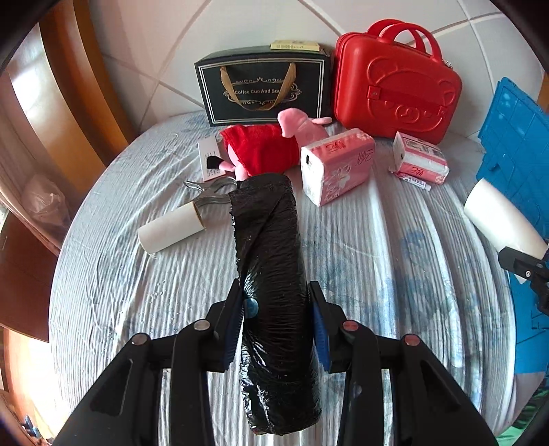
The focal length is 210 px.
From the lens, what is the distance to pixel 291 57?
297 mm

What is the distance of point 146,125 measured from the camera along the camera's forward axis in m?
0.561

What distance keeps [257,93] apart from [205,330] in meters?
0.449

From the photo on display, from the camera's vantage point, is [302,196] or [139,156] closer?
[302,196]

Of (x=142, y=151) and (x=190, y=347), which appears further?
(x=142, y=151)

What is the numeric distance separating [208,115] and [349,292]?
0.474 metres

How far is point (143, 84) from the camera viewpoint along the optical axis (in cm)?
42.8

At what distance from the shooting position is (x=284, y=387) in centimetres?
8.1

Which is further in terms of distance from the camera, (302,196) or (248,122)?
(248,122)

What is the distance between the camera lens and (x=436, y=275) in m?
0.249

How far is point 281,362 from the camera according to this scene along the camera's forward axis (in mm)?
85

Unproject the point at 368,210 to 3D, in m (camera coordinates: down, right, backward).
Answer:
(-0.035, 0.150, -0.314)

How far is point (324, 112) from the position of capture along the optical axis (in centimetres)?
40.3

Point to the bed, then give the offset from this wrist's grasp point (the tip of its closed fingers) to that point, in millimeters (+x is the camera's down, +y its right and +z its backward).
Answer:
(394,257), offset (3, 175, -140)

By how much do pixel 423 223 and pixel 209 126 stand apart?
1.689 feet

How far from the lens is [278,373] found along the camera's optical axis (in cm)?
8.3

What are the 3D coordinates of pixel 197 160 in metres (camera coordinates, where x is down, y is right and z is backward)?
(-0.147, -0.157, -0.395)

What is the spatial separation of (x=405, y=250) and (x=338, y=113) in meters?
0.313
